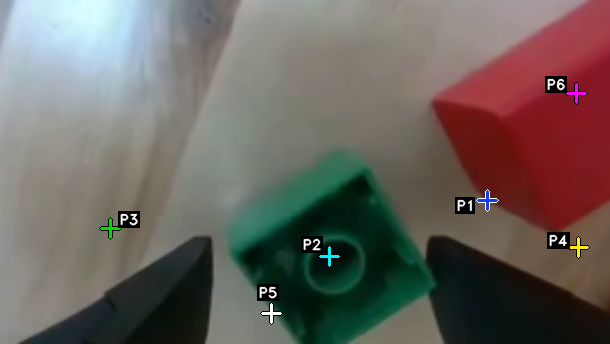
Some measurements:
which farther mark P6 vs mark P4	Mark P4.
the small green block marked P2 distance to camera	10.4 cm.
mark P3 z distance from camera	11.2 cm.
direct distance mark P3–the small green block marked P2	5.3 cm.
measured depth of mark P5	12.6 cm.
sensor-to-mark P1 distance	12.3 cm.
